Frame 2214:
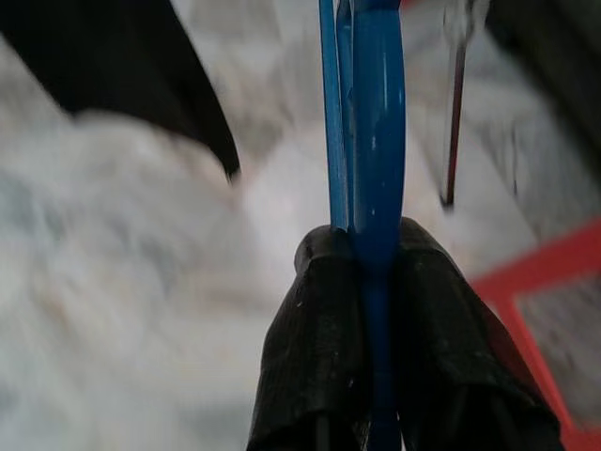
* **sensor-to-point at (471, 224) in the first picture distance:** 33.2 inches
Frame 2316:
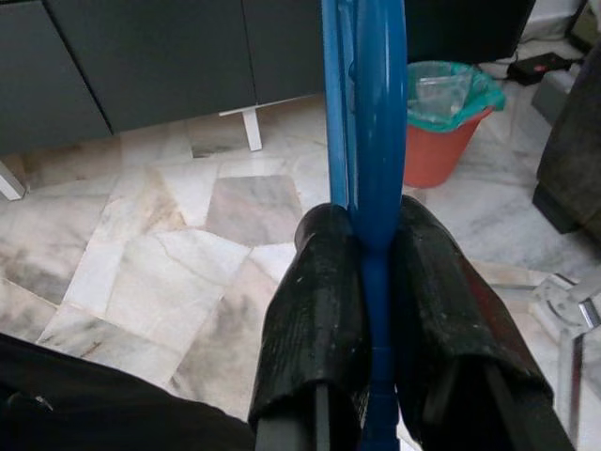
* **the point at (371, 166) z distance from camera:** 2.6 inches
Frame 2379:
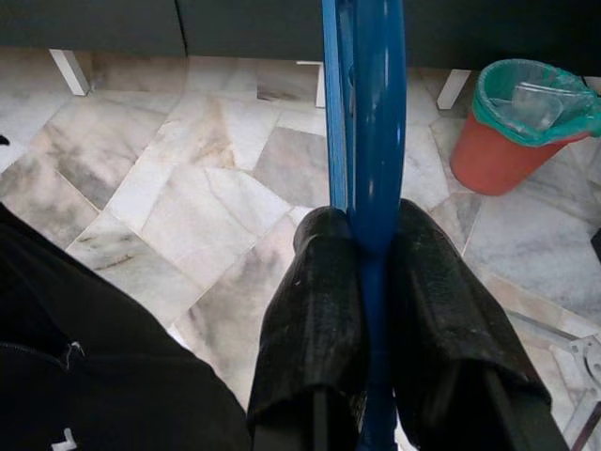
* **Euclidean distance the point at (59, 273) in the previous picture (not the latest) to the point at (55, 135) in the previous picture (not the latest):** 13.7 inches
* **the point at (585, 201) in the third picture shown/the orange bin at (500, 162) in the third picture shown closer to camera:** the orange bin at (500, 162) in the third picture shown
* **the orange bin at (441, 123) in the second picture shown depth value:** 34.2 inches
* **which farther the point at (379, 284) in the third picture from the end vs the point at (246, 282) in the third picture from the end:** the point at (246, 282) in the third picture from the end
